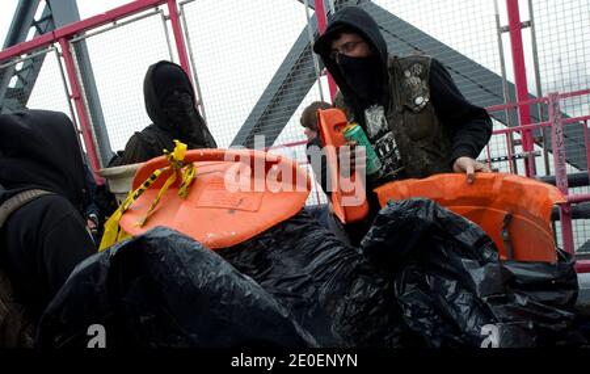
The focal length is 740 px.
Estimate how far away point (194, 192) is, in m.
2.271
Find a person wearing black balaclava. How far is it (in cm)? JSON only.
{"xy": [400, 104], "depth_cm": 273.6}
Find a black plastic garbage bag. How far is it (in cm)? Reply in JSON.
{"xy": [165, 301], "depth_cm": 182.6}
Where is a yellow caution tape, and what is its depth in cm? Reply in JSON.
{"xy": [135, 194], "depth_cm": 239.0}
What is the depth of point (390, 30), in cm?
410.4
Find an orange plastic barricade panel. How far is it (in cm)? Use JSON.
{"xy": [493, 209], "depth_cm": 234.3}
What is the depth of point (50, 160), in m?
2.364
